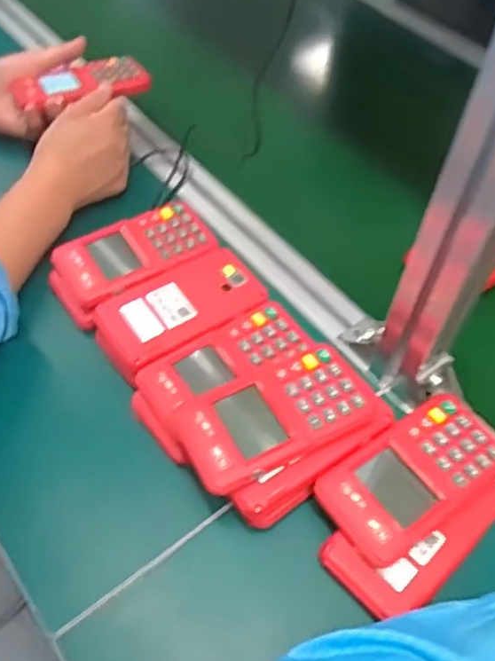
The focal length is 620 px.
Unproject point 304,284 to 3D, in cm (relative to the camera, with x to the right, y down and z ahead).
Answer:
(5.1, -4.1, 55.3)

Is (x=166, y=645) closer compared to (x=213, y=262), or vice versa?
(x=166, y=645)

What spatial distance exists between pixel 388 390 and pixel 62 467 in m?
0.265

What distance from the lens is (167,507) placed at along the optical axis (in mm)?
487

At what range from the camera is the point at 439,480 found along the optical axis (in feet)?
1.359

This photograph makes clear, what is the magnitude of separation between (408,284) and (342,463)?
12.8 centimetres

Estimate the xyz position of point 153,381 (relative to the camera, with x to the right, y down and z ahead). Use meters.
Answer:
(-0.069, 0.037, 0.453)

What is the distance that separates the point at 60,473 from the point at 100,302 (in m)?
0.140

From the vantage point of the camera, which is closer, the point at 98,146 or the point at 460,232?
the point at 460,232

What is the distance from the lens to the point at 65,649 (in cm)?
37.3

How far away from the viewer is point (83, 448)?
0.495 meters

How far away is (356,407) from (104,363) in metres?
0.212

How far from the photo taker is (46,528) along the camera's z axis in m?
0.481

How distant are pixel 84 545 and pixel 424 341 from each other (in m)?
0.300

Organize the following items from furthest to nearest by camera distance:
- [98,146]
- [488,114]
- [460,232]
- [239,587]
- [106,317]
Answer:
[98,146] > [106,317] > [239,587] > [460,232] > [488,114]

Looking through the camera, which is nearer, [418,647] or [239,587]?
[418,647]

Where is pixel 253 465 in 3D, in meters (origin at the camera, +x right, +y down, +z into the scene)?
(0.004, 0.087, 0.399)

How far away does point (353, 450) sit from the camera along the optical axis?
0.425 m

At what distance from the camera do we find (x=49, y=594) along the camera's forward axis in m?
0.467

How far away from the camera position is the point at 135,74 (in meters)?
0.621

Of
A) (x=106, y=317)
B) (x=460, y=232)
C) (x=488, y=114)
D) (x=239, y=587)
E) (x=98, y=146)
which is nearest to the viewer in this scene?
(x=488, y=114)

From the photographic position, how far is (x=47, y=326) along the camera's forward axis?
1.683 feet

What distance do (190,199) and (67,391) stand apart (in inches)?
9.06
